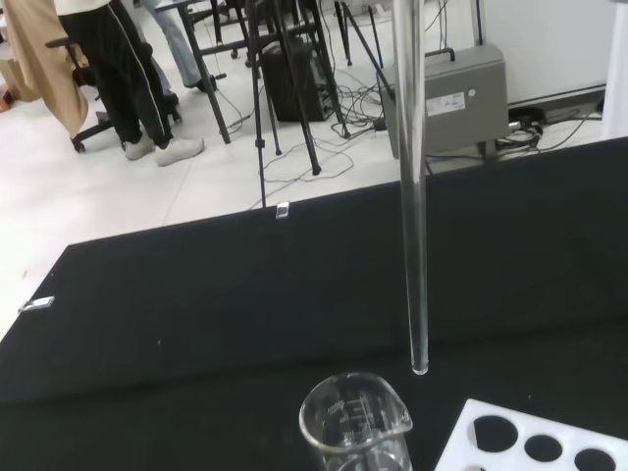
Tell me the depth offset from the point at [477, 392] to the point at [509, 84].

Roughly 182.2 centimetres.

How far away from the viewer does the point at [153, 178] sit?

Roughly 279.7 centimetres.

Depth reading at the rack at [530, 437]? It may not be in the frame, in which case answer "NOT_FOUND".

Roughly 36.6 centimetres.

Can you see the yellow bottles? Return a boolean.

False

